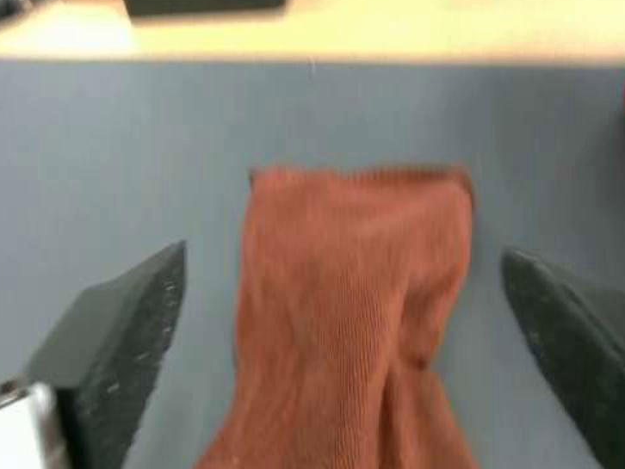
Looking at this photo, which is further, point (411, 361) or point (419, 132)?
point (419, 132)

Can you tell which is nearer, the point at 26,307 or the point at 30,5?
the point at 26,307

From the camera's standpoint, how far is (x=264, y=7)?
56.2cm

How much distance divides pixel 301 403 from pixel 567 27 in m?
0.465

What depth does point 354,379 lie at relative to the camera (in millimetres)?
156

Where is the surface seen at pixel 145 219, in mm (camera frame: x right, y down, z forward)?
(-118, -7, 295)

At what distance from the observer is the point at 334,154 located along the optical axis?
12.99 inches

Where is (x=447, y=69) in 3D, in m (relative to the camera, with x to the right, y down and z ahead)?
(0.132, -0.121, 0.416)

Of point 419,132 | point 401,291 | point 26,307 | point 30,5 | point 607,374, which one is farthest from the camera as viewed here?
point 30,5

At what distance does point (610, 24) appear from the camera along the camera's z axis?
457 mm

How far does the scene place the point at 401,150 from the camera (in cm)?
32.5

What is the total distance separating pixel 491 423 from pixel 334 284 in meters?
0.082

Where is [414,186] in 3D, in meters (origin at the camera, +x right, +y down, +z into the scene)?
(0.063, -0.022, 0.261)

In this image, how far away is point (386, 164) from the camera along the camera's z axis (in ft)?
1.029

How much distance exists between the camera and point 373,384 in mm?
155

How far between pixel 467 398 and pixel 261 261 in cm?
10.8

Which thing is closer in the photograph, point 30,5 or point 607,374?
point 607,374

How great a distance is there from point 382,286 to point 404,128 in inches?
7.57

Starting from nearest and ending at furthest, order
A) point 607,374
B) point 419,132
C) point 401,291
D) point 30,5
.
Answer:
1. point 607,374
2. point 401,291
3. point 419,132
4. point 30,5

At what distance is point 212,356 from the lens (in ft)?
0.708

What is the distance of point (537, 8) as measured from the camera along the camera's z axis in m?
0.508

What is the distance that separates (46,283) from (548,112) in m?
0.383
